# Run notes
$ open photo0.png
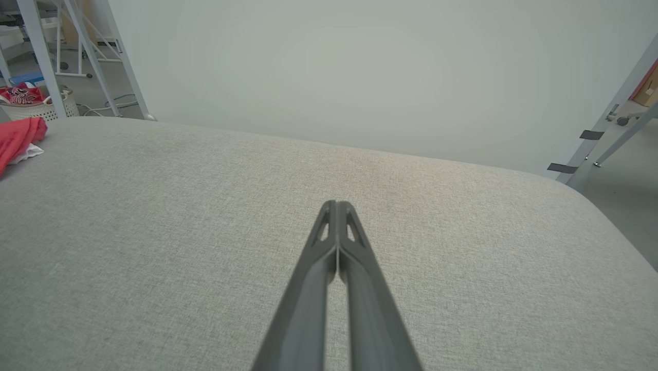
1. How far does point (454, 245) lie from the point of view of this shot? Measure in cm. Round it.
28 cm.
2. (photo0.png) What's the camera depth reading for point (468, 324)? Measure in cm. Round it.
21 cm.
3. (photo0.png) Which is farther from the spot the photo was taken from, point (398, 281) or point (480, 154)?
Point (480, 154).
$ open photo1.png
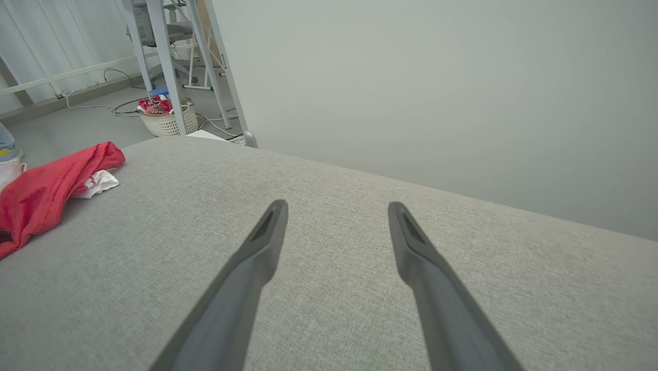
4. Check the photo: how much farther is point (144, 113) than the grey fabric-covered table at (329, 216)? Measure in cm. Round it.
106 cm.
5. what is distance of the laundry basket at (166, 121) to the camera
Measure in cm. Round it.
129 cm.
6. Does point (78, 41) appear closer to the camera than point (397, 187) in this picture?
No.
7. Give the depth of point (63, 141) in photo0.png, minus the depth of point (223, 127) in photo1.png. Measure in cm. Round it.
-105 cm.
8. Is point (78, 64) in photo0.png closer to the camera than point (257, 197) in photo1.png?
No.
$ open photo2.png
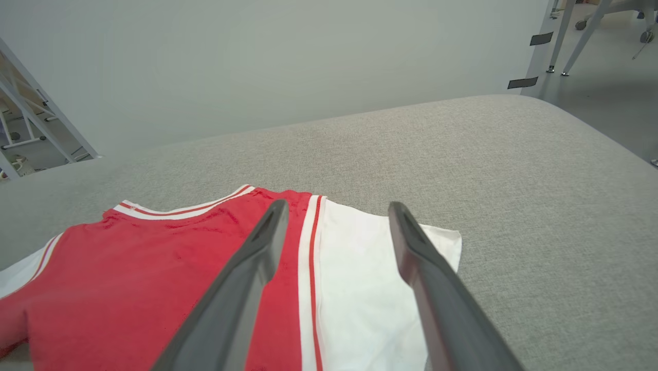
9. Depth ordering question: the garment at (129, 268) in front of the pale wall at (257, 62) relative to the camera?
Yes.
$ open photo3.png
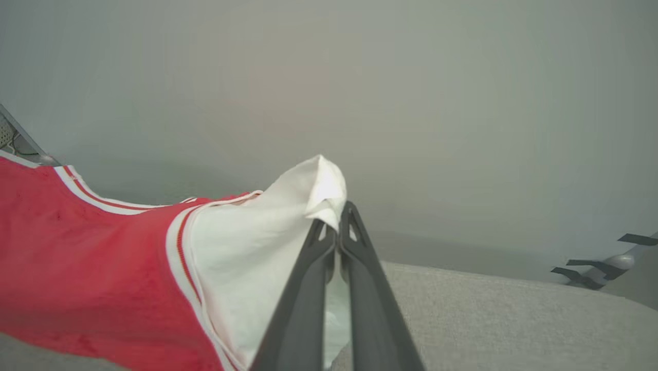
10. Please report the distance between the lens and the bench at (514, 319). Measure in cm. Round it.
23 cm.
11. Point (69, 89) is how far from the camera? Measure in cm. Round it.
35 cm.
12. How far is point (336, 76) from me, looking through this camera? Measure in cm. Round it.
28 cm.
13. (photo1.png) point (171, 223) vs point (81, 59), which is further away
Point (81, 59).
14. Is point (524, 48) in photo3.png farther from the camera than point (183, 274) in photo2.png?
Yes.
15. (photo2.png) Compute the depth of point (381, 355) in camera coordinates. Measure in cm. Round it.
15 cm.
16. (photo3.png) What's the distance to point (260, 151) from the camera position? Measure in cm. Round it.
38 cm.
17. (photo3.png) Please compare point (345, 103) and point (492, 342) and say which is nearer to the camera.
Point (492, 342).
